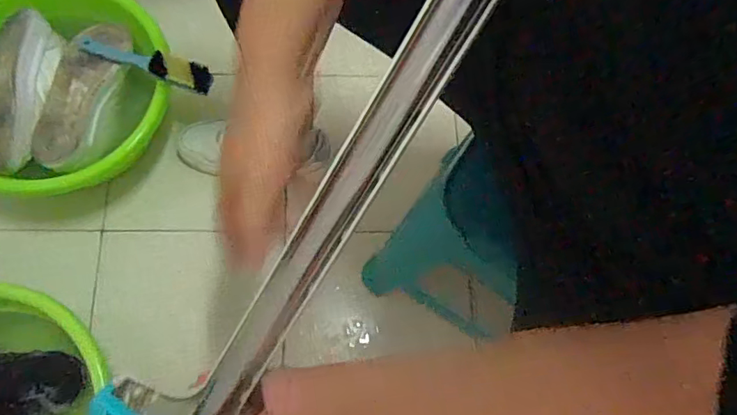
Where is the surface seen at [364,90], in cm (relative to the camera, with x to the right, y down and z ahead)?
(-1.1, -21.0, 92.6)

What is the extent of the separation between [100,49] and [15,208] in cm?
28.6

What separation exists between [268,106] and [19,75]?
63.4 cm

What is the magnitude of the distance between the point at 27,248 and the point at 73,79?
0.892 feet

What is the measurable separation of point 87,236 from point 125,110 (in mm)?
211

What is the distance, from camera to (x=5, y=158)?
68.0cm

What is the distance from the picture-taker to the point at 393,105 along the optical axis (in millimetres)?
311

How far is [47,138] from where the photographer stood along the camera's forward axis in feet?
2.249

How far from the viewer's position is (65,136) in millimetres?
701

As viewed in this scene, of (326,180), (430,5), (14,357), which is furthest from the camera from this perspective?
(14,357)

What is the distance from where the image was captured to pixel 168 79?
2.395 ft

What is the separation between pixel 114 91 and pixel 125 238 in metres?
0.229

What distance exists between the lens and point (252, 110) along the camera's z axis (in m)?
0.304

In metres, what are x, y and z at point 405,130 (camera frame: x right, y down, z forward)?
(0.021, -0.046, 0.313)

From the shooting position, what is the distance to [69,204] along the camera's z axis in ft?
2.574

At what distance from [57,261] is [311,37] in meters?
0.665

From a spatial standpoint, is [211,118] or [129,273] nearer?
[129,273]

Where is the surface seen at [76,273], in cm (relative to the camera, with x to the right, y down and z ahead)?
(-45.9, 10.3, 75.7)

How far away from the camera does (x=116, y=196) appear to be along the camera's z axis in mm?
818

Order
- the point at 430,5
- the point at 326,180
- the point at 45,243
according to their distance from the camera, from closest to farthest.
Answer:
1. the point at 430,5
2. the point at 326,180
3. the point at 45,243

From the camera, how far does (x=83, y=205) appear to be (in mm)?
794

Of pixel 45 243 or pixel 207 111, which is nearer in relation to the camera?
pixel 45 243

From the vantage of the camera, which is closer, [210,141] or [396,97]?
[396,97]
